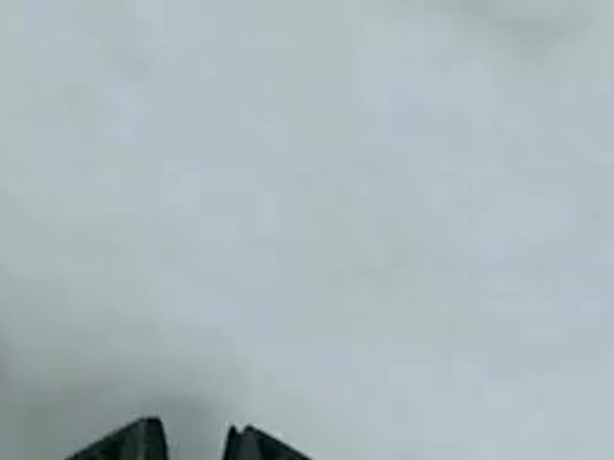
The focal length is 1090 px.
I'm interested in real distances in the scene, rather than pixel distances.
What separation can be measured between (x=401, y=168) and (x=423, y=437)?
3.5cm

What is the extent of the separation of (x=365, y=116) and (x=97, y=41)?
30mm

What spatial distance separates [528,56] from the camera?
0.119m

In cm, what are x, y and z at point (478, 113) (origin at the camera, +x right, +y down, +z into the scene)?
(1.8, -1.2, 12.1)

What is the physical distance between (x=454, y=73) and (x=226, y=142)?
0.99 inches

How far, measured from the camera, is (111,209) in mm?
121

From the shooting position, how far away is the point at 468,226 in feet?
0.412

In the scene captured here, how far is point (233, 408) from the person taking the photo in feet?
0.431

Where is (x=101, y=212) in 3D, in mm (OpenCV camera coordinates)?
(-23, -2, 121)

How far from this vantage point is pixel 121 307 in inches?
4.94

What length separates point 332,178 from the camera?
0.122 meters

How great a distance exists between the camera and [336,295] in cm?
12.7

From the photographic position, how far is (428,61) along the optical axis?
118 mm

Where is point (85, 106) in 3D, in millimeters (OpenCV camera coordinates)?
(-24, -13, 117)

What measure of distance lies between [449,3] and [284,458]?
2.00 inches

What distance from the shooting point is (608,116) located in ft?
0.401

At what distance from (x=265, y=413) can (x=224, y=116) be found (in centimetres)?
3.7
